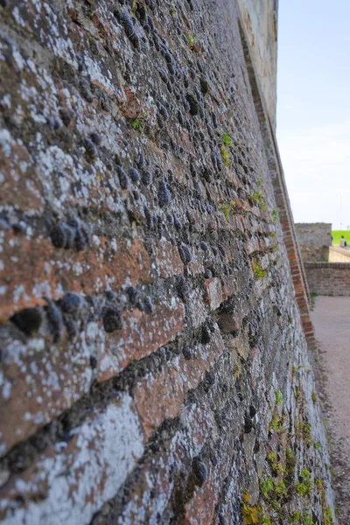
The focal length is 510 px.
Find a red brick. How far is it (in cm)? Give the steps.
Location: (140, 336)
Opposite edges: (98, 374), (182, 304)
Span in the image = √((182 − 98)² + (374 − 304)²) = 109 px
True span ≈ 13.0 cm
Depth = focal length × true span / span in the image = 510 × 13.0 / 109 = 60.8 cm
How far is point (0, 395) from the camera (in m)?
0.567
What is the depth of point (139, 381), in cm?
60.9
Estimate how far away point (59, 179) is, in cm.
59.2
